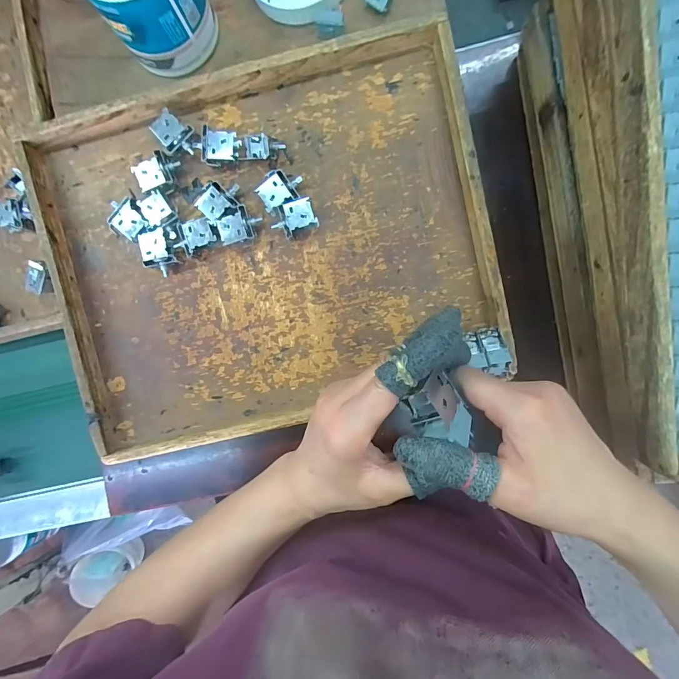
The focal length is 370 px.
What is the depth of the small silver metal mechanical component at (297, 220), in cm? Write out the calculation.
Endpoints: (271, 226), (313, 210)
Actual size: about 5.2 cm
Size in pixels = sqrt((313 - 271)^2 + (226 - 210)^2) = 45 px
Depth = focal length * actual size / size in pixels = 370 * 5.2 / 45 = 42.8 cm
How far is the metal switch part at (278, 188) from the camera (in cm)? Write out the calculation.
Endpoints: (262, 201), (301, 176)
Actual size: about 5.3 cm
Size in pixels = sqrt((301 - 262)^2 + (201 - 176)^2) = 46 px
Depth = focal length * actual size / size in pixels = 370 * 5.3 / 46 = 42.6 cm
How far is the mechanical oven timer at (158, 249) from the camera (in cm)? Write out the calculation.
Endpoints: (152, 229), (165, 277)
Actual size: about 5.8 cm
Size in pixels = sqrt((165 - 152)^2 + (277 - 229)^2) = 50 px
Depth = focal length * actual size / size in pixels = 370 * 5.8 / 50 = 42.9 cm
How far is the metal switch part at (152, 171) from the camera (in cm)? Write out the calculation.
Endpoints: (137, 183), (179, 161)
Actual size: about 5.5 cm
Size in pixels = sqrt((179 - 137)^2 + (183 - 161)^2) = 47 px
Depth = focal length * actual size / size in pixels = 370 * 5.5 / 47 = 43.3 cm
